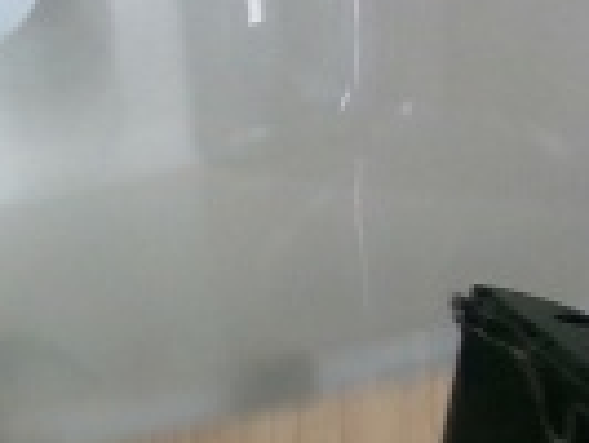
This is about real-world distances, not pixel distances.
dist point <192, 11> to point <64, 99>: 37 mm.
point <219, 440> distance from lens: 265 mm.
point <321, 42> observed depth: 251 mm.
point <321, 42> to point <219, 440> dist: 108 mm.
estimated 3D distance, point <126, 166> to point <254, 86>: 37 mm.
distance from camera to point <126, 166>: 239 mm.
